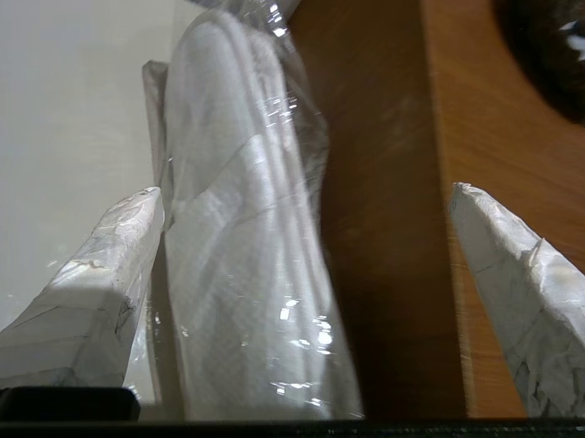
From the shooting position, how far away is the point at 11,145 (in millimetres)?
231

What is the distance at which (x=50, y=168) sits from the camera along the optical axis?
23.7 cm

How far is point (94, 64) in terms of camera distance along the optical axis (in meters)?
0.277

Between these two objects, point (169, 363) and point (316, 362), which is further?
point (169, 363)

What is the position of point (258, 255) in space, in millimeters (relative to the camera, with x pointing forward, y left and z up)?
(185, 16, -17)

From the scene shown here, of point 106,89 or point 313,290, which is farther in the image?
point 106,89

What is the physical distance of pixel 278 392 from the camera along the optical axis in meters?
0.160

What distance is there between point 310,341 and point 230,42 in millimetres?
189

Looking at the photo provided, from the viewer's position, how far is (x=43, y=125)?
0.803ft

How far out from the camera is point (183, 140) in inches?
9.91

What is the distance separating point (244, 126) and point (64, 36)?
0.162m

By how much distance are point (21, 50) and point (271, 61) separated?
167 mm

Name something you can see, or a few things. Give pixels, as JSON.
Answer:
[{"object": "pack", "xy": [244, 255]}]

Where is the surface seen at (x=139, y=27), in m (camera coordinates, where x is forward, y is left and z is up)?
(0.307, 0.121, 0.152)

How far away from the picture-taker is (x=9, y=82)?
243mm

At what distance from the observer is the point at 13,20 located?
257 millimetres
